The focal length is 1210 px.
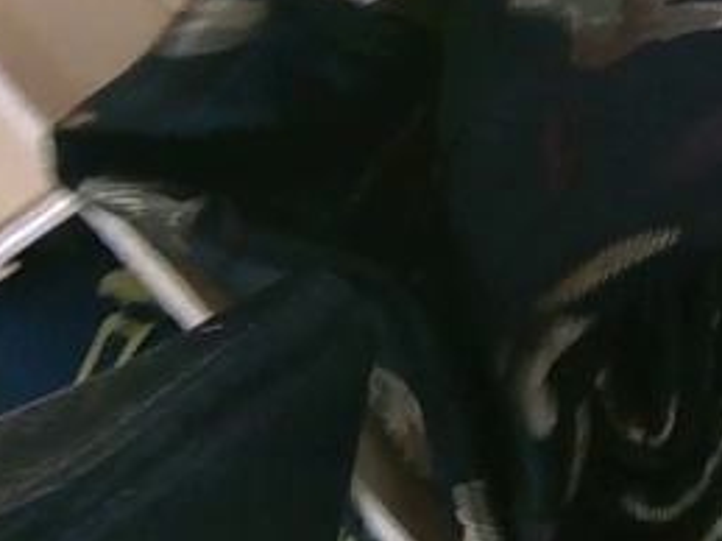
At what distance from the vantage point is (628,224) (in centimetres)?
11.9

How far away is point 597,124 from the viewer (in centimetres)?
12.6

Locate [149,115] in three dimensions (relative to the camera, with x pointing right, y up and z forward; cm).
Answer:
(-2.3, 1.8, 14.8)

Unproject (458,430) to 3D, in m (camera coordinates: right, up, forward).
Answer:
(0.012, -0.020, 0.154)

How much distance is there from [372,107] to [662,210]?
0.051 metres

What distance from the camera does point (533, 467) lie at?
0.474ft

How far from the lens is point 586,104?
128 mm

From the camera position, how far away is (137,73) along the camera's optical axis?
0.493ft

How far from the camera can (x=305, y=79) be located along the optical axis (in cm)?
15.3

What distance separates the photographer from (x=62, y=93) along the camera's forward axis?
7.40 inches

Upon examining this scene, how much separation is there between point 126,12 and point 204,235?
0.063m

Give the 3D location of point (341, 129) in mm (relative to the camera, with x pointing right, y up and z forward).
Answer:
(-2, 18, 158)

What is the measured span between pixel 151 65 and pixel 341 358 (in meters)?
0.041

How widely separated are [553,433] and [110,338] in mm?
84

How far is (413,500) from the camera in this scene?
0.654 feet

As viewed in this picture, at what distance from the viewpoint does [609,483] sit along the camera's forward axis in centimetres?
18.0
